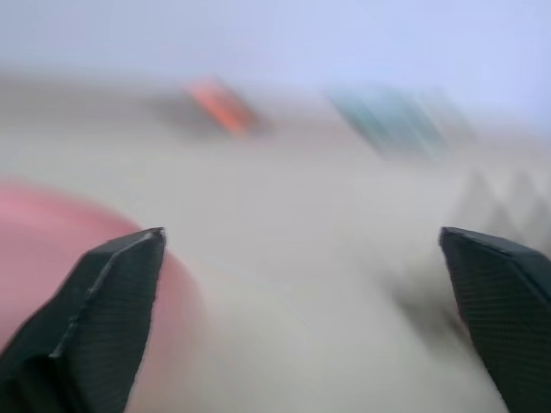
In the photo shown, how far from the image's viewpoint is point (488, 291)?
0.081m

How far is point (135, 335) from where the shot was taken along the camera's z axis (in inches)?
3.10

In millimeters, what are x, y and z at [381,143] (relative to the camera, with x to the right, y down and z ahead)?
(157, -93, 562)

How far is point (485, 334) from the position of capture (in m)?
0.082

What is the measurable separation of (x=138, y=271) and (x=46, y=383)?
3.0 centimetres

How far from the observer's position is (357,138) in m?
0.574

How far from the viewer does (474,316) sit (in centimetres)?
8.7

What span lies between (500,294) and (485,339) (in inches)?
0.51

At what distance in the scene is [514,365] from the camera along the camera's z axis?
2.84 inches

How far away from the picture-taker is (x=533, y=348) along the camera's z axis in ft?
0.219

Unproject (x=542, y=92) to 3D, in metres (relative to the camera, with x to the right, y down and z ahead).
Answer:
(0.570, -0.244, 0.809)

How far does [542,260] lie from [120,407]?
0.086 metres

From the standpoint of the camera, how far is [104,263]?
70 millimetres

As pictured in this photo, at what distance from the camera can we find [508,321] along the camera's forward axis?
0.074 m

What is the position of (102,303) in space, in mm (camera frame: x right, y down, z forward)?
(-30, 17, 65)

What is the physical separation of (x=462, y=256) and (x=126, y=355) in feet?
0.257

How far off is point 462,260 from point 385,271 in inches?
8.23
